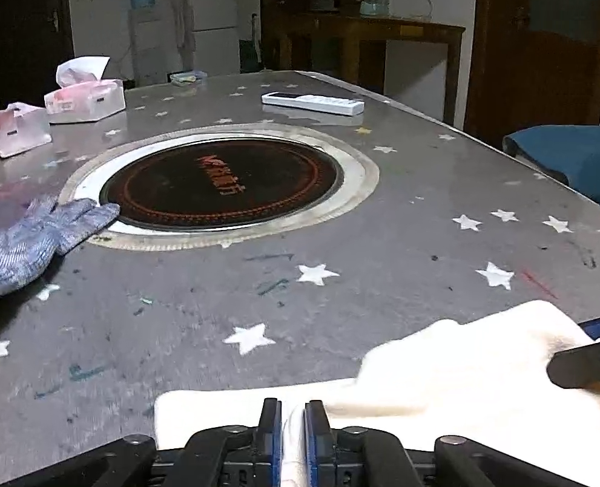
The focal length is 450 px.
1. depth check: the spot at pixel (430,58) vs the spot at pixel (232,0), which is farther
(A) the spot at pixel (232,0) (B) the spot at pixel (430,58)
(A) the spot at pixel (232,0)
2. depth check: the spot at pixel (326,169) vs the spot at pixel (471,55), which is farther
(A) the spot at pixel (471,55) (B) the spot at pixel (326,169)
(A) the spot at pixel (471,55)
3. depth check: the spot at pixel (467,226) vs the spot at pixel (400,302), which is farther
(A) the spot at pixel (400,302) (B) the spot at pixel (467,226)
(B) the spot at pixel (467,226)
